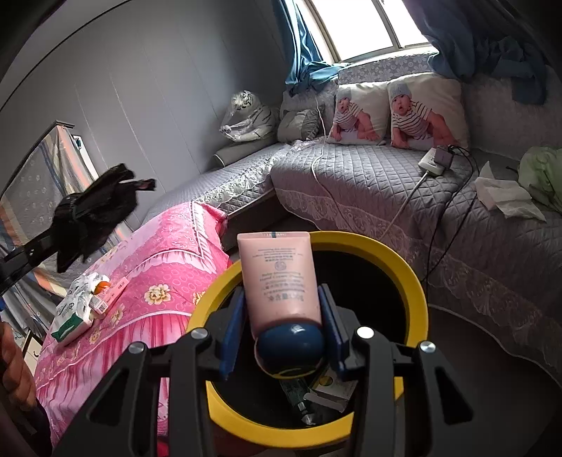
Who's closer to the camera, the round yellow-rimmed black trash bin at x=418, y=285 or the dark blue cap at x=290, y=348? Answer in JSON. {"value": "dark blue cap"}
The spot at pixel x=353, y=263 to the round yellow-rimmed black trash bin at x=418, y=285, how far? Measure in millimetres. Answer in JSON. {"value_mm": 101}
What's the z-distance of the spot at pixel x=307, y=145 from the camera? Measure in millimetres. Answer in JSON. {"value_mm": 1279}
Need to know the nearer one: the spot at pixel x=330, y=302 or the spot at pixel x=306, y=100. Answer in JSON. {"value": "spot at pixel x=330, y=302"}
